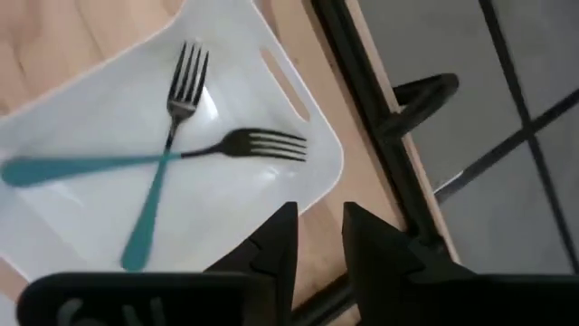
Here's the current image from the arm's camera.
**Question:** gripper goes 18 centimeters forward, fingertips short of the fork located at (185, 90)?
**Answer:** Nope.

**Question:** Regarding the picture, is the white tray located at (67, 217) down or up from the fork located at (185, 90)?
**Answer:** Down.

**Question:** Horizontally in the image, is the fork located at (185, 90) on the left or the right of the white tray located at (67, 217)?
**Answer:** Right.

